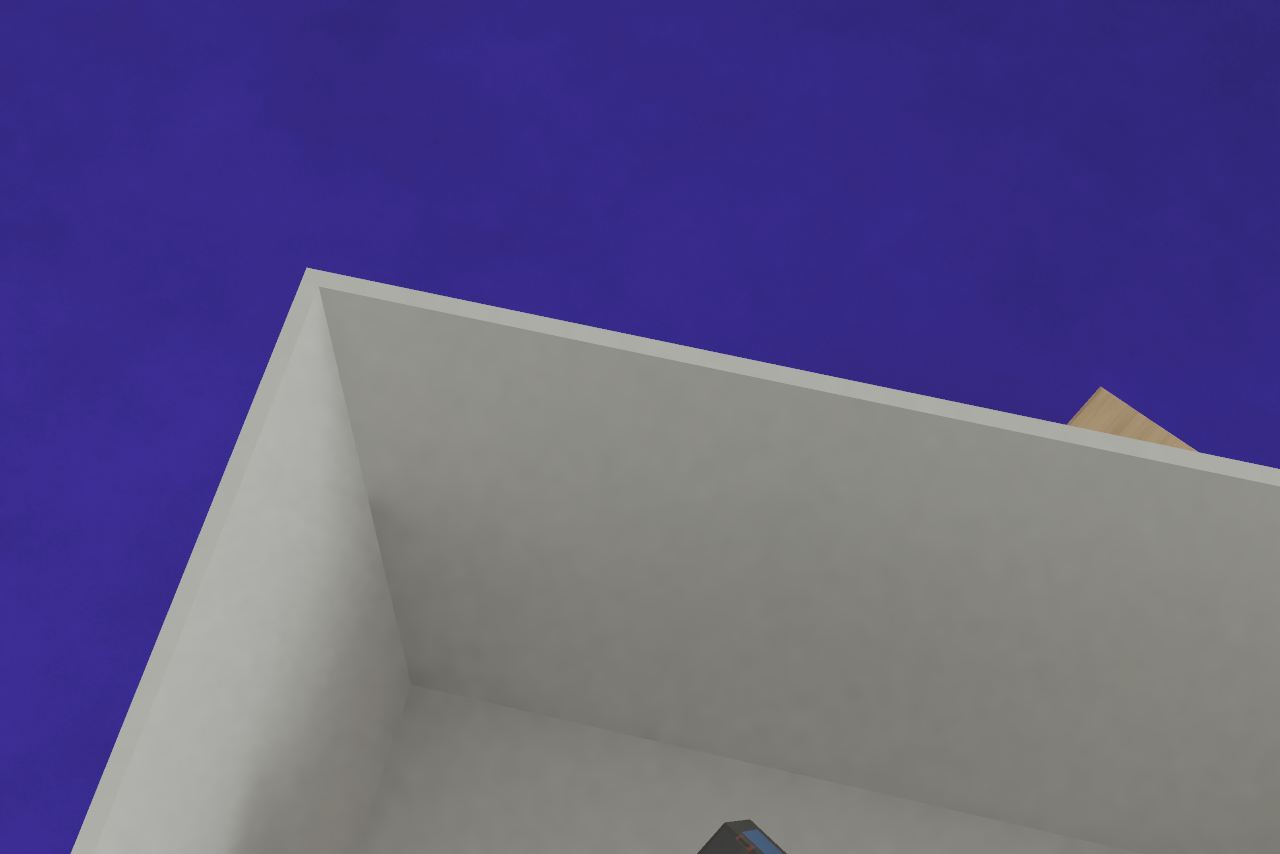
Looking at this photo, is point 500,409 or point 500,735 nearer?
point 500,409

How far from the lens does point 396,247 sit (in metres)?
0.730

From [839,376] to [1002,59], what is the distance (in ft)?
0.514

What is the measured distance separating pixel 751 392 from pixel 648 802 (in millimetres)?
212

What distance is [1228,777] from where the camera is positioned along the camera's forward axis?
0.554 meters

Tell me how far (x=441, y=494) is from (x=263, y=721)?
0.077m

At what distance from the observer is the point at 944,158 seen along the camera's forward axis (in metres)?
0.751

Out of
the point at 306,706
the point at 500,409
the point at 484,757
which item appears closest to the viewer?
the point at 500,409

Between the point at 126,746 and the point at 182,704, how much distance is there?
2.4 cm

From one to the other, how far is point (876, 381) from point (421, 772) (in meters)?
0.205

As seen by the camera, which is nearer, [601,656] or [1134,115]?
[601,656]

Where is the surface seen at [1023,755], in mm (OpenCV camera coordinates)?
(107, 92, 575)

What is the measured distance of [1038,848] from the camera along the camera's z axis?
2.015 ft

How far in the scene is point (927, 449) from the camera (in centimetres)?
45.1

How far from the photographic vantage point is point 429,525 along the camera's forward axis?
1.781ft

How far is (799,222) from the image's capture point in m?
0.736

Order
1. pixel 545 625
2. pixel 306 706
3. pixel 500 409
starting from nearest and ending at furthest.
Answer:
pixel 500 409, pixel 306 706, pixel 545 625

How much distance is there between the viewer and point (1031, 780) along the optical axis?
58.8 cm

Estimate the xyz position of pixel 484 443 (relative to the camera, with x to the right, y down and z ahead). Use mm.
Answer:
(-38, 4, 497)

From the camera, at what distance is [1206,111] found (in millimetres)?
763

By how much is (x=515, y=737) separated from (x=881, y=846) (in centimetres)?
11.6

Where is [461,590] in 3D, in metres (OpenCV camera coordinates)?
(-0.050, 0.045, 0.573)

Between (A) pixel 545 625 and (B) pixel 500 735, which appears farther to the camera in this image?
(B) pixel 500 735
